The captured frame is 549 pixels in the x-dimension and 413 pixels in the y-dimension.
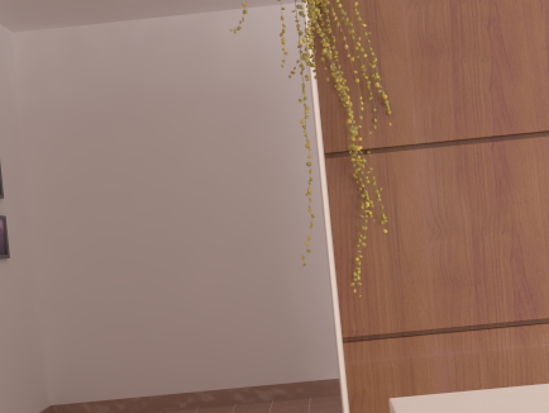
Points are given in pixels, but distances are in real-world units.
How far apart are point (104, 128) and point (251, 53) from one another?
1.05 meters

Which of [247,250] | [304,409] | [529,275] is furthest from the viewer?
[247,250]

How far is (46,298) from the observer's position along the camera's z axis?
720 centimetres

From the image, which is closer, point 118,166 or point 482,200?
point 482,200

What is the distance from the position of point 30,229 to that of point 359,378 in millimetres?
5063

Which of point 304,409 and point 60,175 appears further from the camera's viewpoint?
point 60,175

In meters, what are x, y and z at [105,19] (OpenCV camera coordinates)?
(-1.06, -1.17, 7.12)

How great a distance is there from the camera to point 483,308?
2401mm

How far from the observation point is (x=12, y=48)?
23.5ft

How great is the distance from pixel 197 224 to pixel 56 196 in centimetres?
93

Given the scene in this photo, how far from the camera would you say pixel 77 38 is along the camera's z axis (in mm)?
7224

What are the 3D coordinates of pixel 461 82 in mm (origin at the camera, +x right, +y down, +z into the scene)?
(401, -264, 2416)

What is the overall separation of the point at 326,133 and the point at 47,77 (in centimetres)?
510

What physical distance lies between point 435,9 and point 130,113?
195 inches

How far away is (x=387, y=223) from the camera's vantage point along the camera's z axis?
2.42 meters

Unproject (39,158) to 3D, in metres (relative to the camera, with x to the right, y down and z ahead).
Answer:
(-1.50, -0.30, 7.22)

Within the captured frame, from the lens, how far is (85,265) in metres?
7.19

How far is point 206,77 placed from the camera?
23.6 ft

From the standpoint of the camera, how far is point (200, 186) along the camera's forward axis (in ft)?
23.5

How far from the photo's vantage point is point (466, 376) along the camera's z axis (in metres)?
2.40

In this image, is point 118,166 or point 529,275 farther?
point 118,166

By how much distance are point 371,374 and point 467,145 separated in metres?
0.53

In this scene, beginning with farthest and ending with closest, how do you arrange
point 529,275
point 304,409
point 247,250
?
1. point 247,250
2. point 304,409
3. point 529,275
